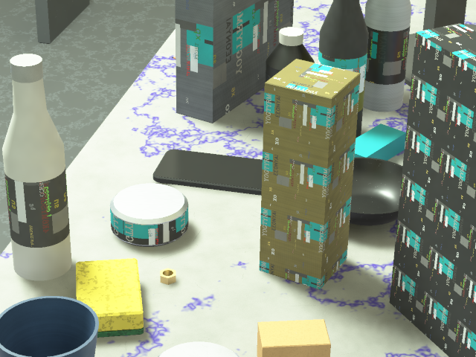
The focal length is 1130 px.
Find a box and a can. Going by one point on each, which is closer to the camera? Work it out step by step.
Box: at (307, 171), depth ~ 109.4 cm
Can: at (149, 215), depth ~ 120.6 cm
Compare the depths: 109.4 < 120.6
Closer to the camera: box
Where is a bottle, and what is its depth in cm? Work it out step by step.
Location: (35, 178)
Edges: (24, 54), (45, 279)
Apparent span = sqrt((45 - 24)**2 + (279 - 54)**2) = 226 px
True span ~ 23.5 cm
Distance = focal length * true span / apparent span = 1130 * 23.5 / 226 = 117.5 cm
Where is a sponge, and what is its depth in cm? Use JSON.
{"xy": [112, 294], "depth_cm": 109.1}
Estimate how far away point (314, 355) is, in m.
1.015
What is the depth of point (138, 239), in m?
1.207
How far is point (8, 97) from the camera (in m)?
3.295
